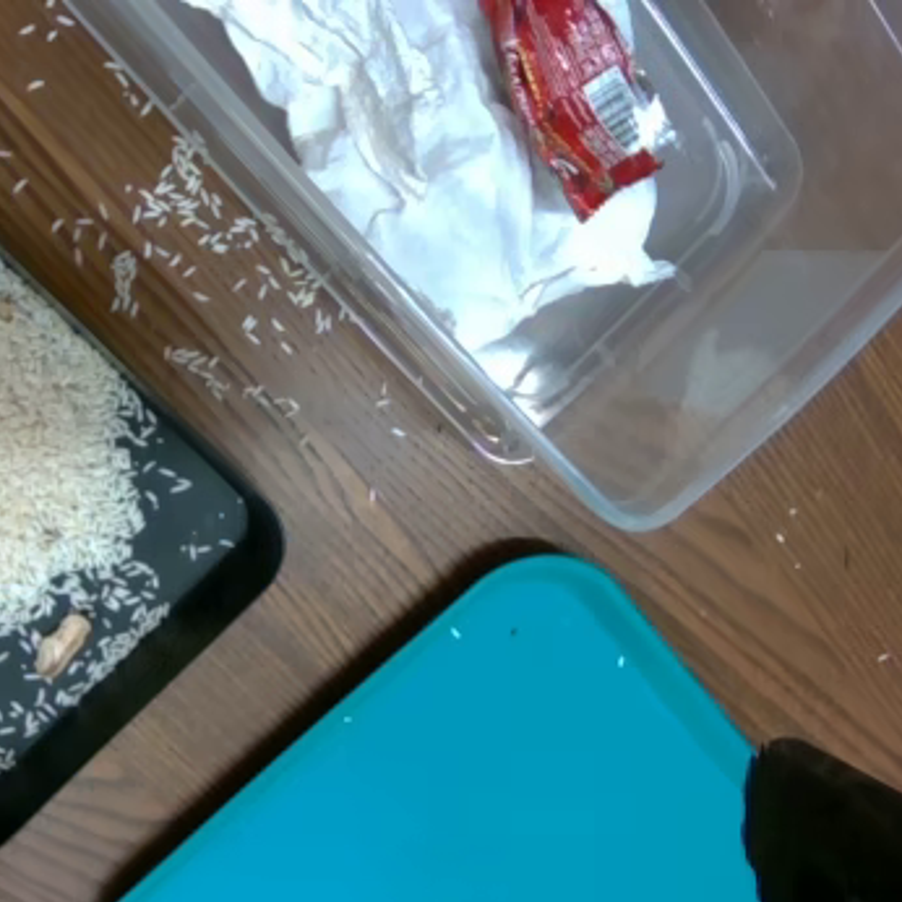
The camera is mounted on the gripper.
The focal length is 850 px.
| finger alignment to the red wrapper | right 0.087 meters, then up 0.058 meters |
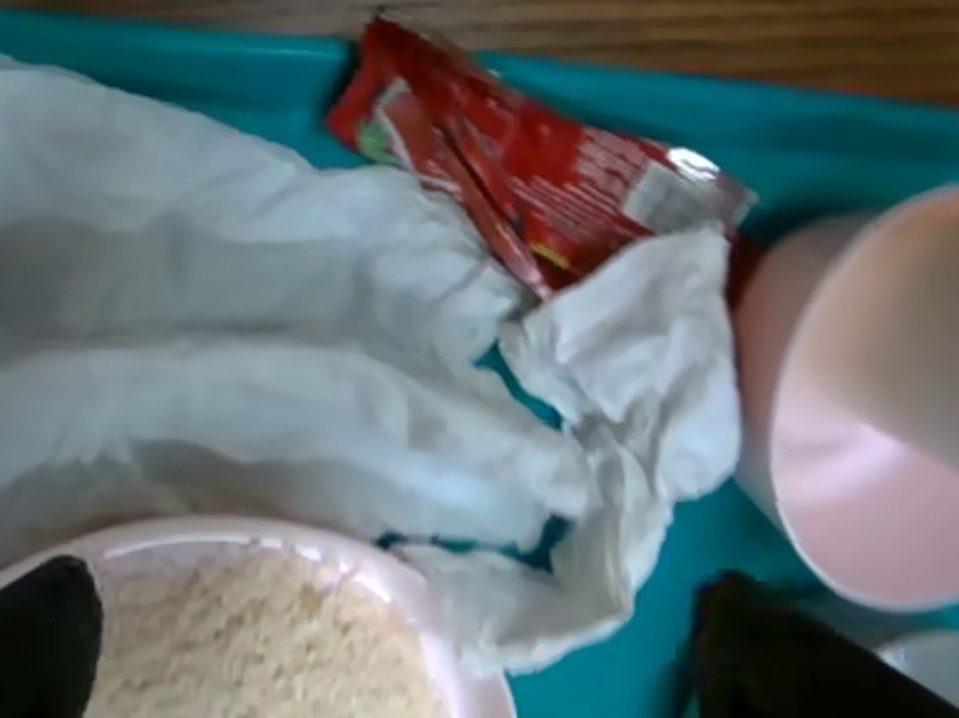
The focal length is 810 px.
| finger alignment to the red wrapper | right 0.042 meters, then up 0.010 meters |
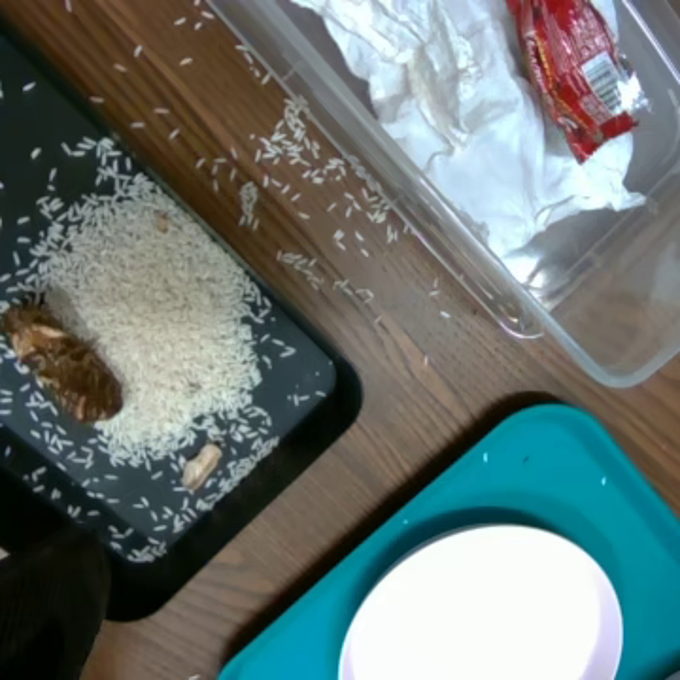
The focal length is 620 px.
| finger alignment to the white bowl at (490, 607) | right 0.056 meters, then down 0.256 meters |
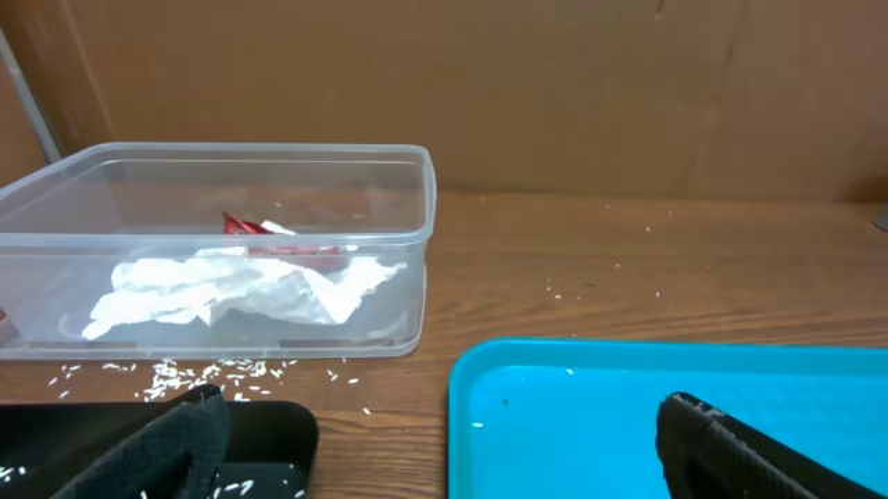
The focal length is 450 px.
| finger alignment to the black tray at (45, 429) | left 0.217 meters, then down 0.120 meters |
